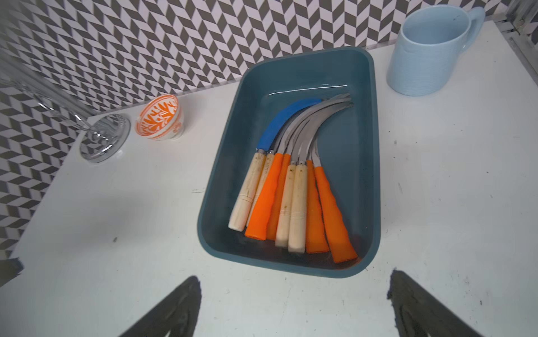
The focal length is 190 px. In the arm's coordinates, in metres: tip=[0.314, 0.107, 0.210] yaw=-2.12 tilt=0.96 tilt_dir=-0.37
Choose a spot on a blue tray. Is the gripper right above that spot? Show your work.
Blue tray: pixel (324, 74)
Spot straight below the gripper: (313, 279)
Gap right in the picture ≈ 0.052 m
Gap up in the picture ≈ 0.337 m
Picture right, in the arm's axes = (cos(yaw), sin(yaw)) = (cos(-2.12), sin(-2.12)) = (-0.522, -0.853)
Picture up, in the arm's axes = (-sin(yaw), cos(yaw)) = (0.853, -0.522)
Move = gap right × picture right + gap up × picture up = 0.052 × (-0.522, -0.853) + 0.337 × (0.853, -0.522) = (0.260, -0.220) m
Target = tip + move = (0.314, 0.107) + (0.260, -0.220) = (0.574, -0.113) m
Distance to move = √(0.260² + (-0.220)²) = 0.341 m
Lined up (within 0.02 m)? 0.341 ≥ 0.02, so no
